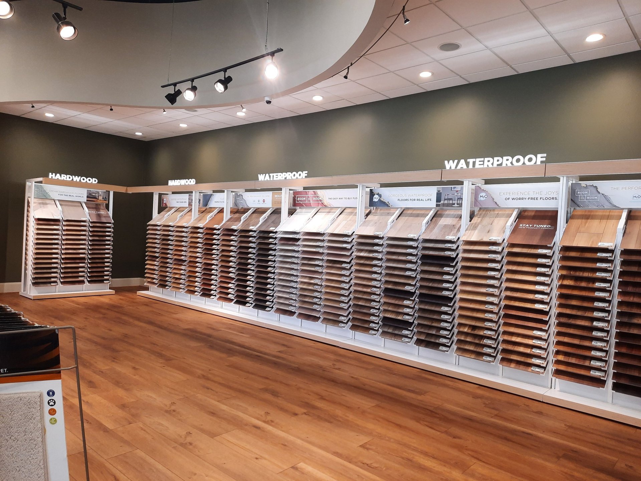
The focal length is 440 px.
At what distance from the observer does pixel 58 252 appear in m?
8.21

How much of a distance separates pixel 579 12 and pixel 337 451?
162 inches

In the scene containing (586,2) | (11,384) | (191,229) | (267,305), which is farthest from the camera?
(191,229)

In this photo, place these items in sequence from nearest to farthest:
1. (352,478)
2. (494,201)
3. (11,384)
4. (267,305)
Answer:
(11,384) < (352,478) < (494,201) < (267,305)

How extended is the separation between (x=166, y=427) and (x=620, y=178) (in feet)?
16.0

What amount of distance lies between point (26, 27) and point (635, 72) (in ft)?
23.6

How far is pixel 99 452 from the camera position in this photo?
2.70 meters

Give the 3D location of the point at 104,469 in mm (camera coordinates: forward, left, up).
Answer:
(2504, 1230, -1304)

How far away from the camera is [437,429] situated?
326 cm

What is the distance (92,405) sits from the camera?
341cm

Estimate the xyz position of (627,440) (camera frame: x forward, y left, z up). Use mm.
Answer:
(3254, -2271, -1477)

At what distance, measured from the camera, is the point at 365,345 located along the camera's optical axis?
532 centimetres

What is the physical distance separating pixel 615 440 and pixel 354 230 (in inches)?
131

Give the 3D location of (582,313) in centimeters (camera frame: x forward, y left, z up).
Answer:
(379, -225, -63)

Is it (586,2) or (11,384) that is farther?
(586,2)

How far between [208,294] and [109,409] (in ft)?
13.1

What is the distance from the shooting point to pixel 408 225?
16.8 ft

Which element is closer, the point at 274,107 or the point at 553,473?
the point at 553,473

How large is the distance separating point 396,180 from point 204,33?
3.19m

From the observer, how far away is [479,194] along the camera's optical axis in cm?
477

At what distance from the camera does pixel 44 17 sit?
564cm

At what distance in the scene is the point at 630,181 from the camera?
3.88m

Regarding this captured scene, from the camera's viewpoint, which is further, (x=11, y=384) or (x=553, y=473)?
(x=553, y=473)
